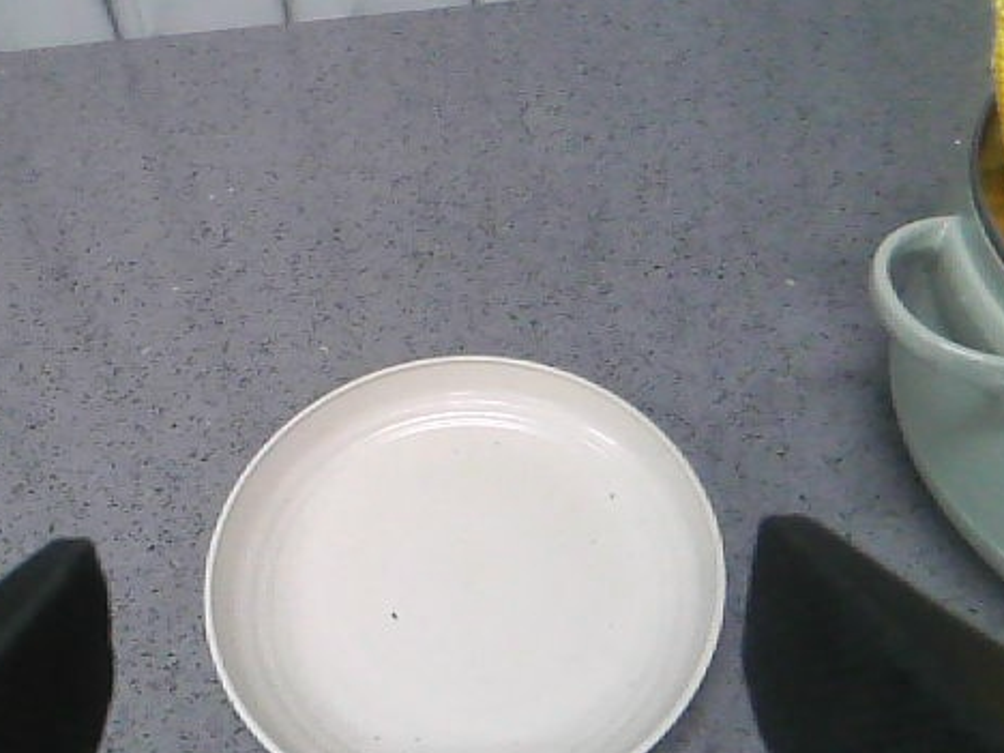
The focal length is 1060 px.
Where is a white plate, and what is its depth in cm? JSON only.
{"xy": [466, 578], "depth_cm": 41.4}
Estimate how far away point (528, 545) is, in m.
0.421
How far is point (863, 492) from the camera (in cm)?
43.4
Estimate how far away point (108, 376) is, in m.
0.520
